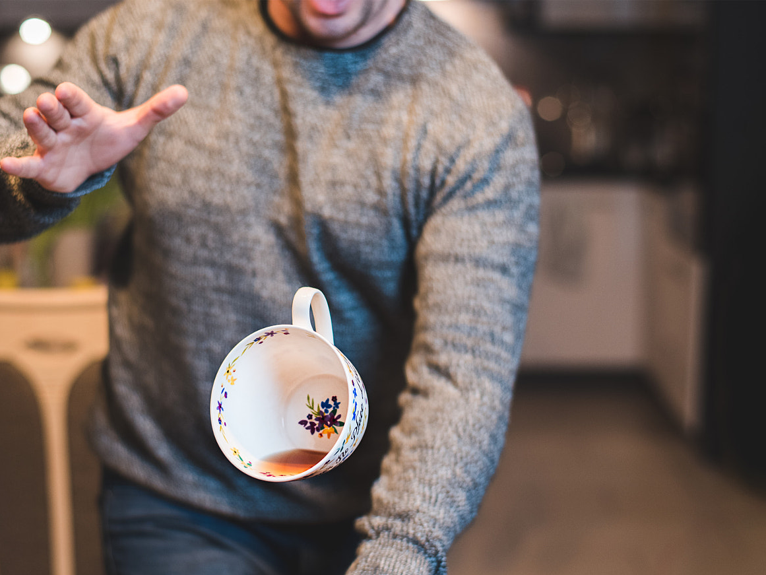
| the surface at (x=203, y=95) distance from viewpoint | 1.37 metres |
| point-to-point distance the sweater cuff near (x=393, y=566)–the chair backrest near (x=23, y=426) | 1.13 metres |
| the floating white cup near (x=289, y=398)–the surface at (x=266, y=160) distance | 0.31 metres |
